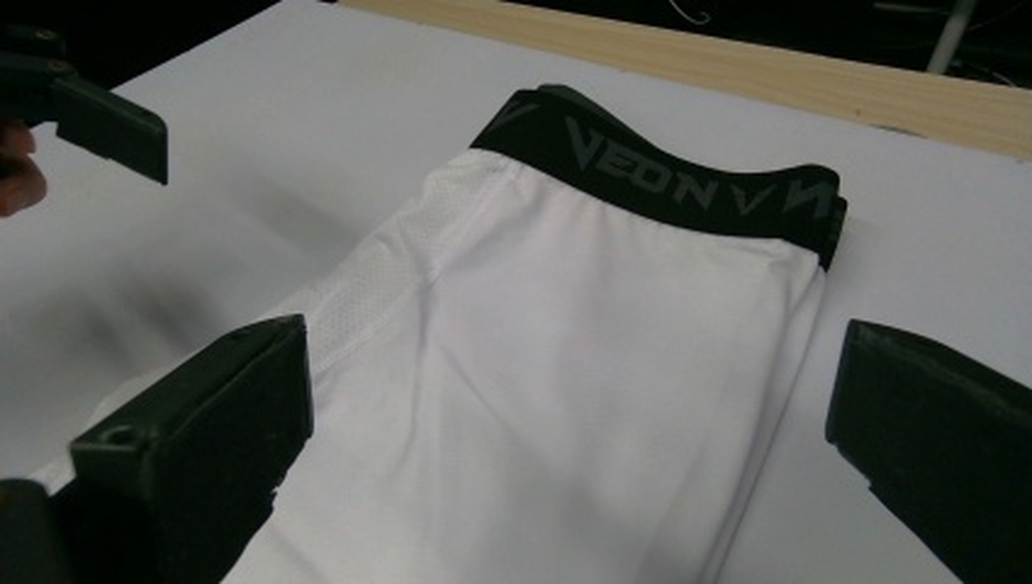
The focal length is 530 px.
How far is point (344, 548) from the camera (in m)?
0.16
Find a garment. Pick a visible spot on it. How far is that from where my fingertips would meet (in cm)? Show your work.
Where the fingertips would meet: pixel (556, 332), depth ≈ 11.2 cm
Garment: pixel (561, 324), depth ≈ 20.2 cm
Forward = object depth - fingertip depth = 20.2 - 11.2 = 9.0 cm
Right of the fingertips ≈ 0.9 cm
Down from the fingertips ≈ 0.4 cm
Straight-line distance = √(forward² + right² + down²) = √(9.0² + 0.9² + 0.4²) = 9.1 cm
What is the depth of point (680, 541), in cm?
14.7
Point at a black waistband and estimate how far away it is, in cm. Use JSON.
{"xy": [548, 130], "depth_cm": 22.4}
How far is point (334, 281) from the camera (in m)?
0.23
